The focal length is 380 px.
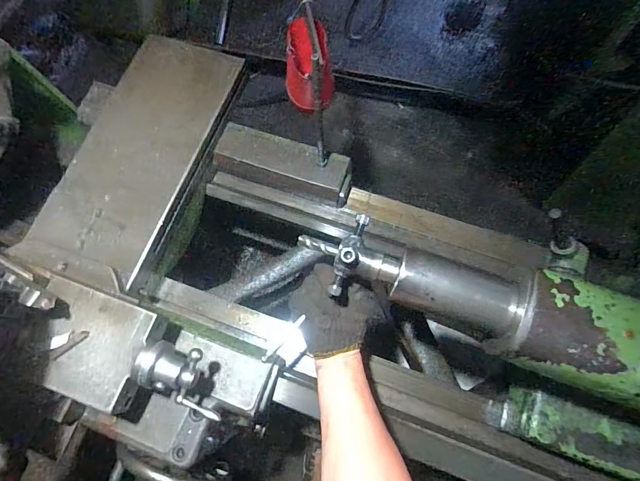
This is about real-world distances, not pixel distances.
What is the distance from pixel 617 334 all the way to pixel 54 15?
278.3 centimetres

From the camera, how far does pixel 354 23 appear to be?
4.787ft

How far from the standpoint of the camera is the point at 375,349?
83.1 centimetres

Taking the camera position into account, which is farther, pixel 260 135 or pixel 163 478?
pixel 260 135

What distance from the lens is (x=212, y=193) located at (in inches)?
30.59

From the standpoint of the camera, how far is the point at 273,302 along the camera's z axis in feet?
2.811

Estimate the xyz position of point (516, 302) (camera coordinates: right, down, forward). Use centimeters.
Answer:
(22.3, 7.1, 43.5)

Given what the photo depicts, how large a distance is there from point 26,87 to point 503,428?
123.1 centimetres

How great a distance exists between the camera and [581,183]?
586 millimetres

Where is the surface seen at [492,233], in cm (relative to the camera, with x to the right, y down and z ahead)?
(31.3, -1.3, 69.6)

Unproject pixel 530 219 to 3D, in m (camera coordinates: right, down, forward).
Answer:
(0.389, -0.038, 0.709)

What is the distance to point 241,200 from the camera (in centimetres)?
78.1

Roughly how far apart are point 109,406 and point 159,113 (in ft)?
1.684

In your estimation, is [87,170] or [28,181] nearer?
[87,170]

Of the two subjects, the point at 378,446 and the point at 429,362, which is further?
the point at 429,362

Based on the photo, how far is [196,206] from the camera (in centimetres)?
75.6

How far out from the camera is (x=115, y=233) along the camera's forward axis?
651 millimetres

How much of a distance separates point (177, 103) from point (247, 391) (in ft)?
1.773

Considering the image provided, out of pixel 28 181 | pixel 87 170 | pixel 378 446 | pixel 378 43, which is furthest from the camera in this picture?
pixel 378 43

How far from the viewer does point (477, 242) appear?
2.283 ft

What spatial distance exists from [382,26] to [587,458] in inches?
56.33

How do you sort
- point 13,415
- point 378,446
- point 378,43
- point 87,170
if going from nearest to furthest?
point 378,446 < point 13,415 < point 87,170 < point 378,43

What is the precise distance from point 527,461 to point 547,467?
0.033 metres
